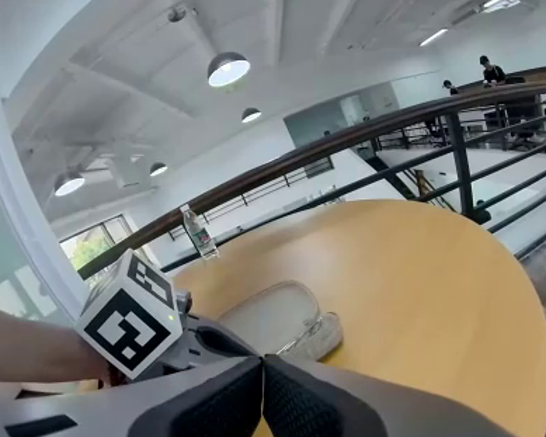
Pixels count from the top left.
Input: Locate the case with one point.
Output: <275, 318>
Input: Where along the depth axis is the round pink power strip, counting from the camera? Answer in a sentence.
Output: I'd need a view that shows the round pink power strip, and this one doesn't.
